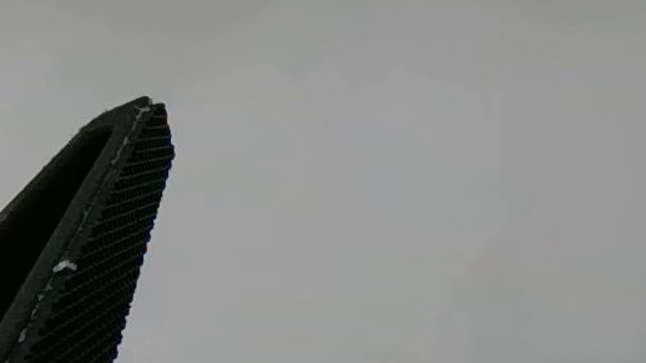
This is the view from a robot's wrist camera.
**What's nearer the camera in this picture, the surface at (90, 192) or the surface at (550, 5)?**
the surface at (90, 192)

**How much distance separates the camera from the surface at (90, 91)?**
about 45.5 cm

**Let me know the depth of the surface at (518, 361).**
about 31.7 cm

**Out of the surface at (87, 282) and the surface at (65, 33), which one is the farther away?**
the surface at (65, 33)

